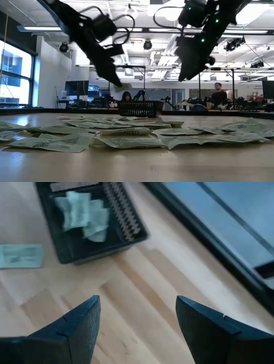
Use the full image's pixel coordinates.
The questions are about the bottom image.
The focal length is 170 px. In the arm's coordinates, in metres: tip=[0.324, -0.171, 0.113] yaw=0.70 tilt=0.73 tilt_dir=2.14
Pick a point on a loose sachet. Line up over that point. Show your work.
Loose sachet: at (1, 258)
Spot straight below the gripper: (122, 318)
Gap right in the image ≈ -0.165 m
Gap up in the image ≈ 0.075 m
Image right, in the arm's axes = (cos(yaw), sin(yaw)) = (cos(0.70), sin(0.70)) = (0.765, 0.644)
Image up, in the arm's axes = (-sin(yaw), cos(yaw)) = (-0.644, 0.765)
Move = gap right · image right + gap up · image up = -0.165 · (0.765, 0.644) + 0.075 · (-0.644, 0.765) = (-0.175, -0.049) m
Goal = tip + move = (0.324, -0.171) + (-0.175, -0.049) = (0.149, -0.220) m
Length of the move = √((-0.175)² + (-0.049)²) = 0.182 m
Lined up already (within 0.02 m)? 0.182 ≥ 0.02, so no
